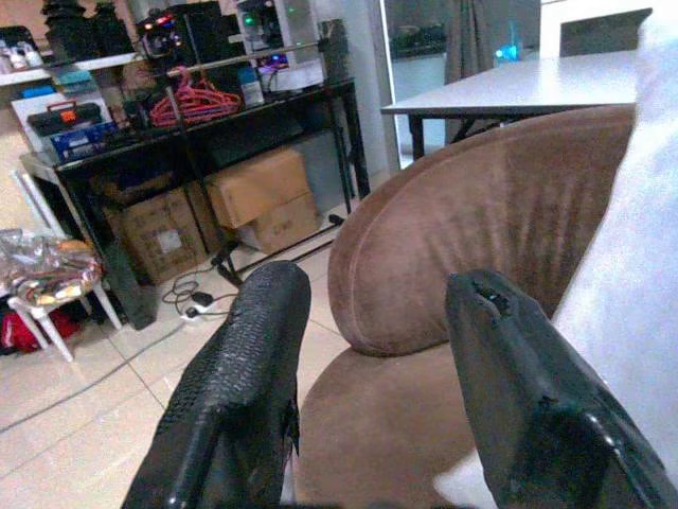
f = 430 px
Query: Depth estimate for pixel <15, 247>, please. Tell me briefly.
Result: Pixel <15, 247> is at a depth of 1.498 metres.
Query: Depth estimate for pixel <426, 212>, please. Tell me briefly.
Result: Pixel <426, 212> is at a depth of 0.728 metres.
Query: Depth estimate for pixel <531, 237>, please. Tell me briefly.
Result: Pixel <531, 237> is at a depth of 0.690 metres.
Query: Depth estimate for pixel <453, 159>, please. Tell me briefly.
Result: Pixel <453, 159> is at a depth of 0.745 metres.
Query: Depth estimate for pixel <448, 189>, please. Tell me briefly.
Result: Pixel <448, 189> is at a depth of 0.729 metres.
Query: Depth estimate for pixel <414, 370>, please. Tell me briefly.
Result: Pixel <414, 370> is at a depth of 0.720 metres.
